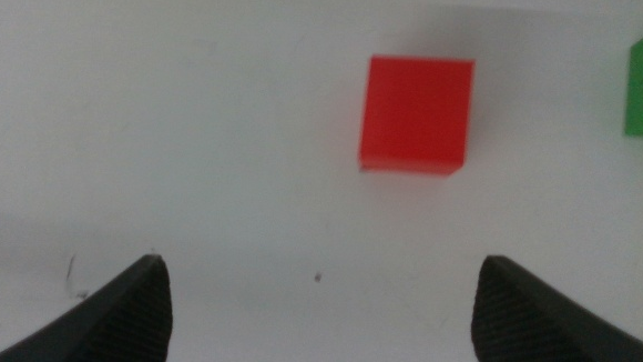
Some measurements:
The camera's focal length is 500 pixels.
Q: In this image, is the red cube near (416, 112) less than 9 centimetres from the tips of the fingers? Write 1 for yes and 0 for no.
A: 0
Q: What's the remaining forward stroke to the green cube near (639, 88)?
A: 6.4 inches
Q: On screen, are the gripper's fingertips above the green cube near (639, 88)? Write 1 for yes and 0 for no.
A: 0
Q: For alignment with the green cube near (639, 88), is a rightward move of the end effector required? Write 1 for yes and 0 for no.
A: 1
